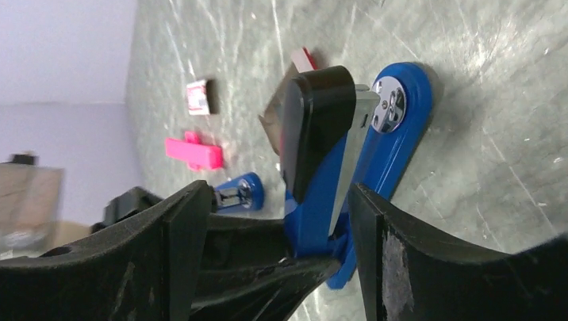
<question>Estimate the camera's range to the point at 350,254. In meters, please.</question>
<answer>I'd estimate 0.211 meters.</answer>
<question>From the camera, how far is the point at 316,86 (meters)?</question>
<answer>About 0.136 meters from the camera.</answer>
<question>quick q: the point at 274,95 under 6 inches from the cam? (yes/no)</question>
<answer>No.</answer>
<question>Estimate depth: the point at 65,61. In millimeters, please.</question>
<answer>It's roughly 753 millimeters from the lens.</answer>
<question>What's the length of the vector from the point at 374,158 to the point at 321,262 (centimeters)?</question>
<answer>Around 7.1 centimeters.</answer>
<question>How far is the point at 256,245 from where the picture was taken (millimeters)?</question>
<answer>Looks like 213 millimeters.</answer>
